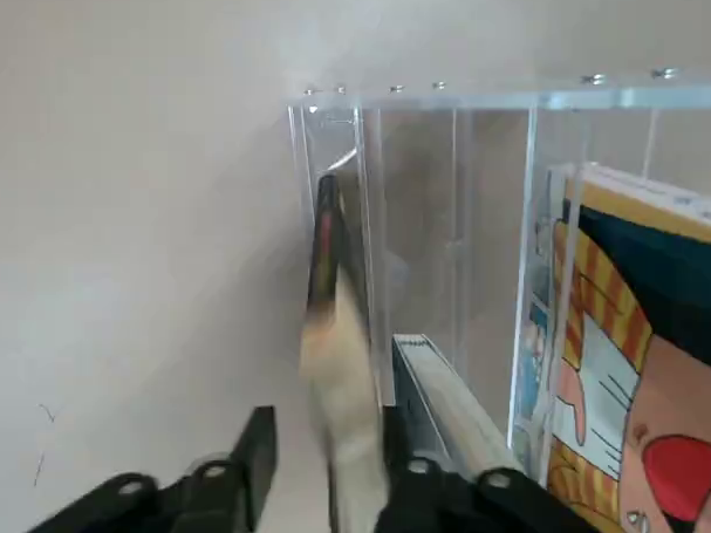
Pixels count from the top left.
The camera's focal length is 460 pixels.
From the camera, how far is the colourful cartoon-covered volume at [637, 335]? about 11.4 centimetres
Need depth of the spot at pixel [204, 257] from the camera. about 34.7 centimetres
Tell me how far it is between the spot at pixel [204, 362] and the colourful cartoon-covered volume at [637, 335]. about 34.2 centimetres
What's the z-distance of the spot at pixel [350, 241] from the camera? about 33.6 centimetres
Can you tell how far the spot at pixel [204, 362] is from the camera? about 38.4 centimetres
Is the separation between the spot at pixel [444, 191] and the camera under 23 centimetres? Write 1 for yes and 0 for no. 0
